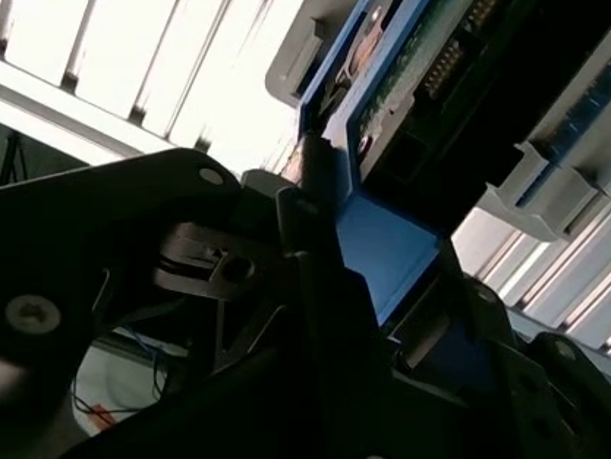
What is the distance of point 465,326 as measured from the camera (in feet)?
0.36

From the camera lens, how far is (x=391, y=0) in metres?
0.18

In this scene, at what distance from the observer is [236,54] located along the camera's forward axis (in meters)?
0.31

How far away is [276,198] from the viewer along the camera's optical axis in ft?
0.38

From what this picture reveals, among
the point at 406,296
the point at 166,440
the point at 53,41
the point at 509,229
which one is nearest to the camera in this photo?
the point at 166,440

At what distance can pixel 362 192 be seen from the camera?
12.2cm

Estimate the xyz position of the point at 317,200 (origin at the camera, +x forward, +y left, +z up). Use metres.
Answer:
(0.122, -0.003, 0.006)

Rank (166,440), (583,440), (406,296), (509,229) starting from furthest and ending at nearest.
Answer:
1. (509,229)
2. (406,296)
3. (583,440)
4. (166,440)

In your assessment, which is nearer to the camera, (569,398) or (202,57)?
(569,398)

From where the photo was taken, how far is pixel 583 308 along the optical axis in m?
0.39

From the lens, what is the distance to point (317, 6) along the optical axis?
11.61 inches

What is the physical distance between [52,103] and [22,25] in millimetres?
42

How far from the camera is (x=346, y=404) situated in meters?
0.07

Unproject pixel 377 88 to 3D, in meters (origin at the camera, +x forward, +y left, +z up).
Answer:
(0.151, -0.019, 0.037)

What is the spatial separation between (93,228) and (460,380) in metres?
0.07

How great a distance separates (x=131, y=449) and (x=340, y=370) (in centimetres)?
2.7

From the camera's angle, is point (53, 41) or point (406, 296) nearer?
point (406, 296)

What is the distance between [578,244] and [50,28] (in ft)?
1.10

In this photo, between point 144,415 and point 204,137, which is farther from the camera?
point 204,137

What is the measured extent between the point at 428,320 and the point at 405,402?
50 mm

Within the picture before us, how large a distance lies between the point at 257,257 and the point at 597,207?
275 mm

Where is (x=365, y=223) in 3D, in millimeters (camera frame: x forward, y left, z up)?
(123, -13, 1)

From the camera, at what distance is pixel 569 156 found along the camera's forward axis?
0.33m
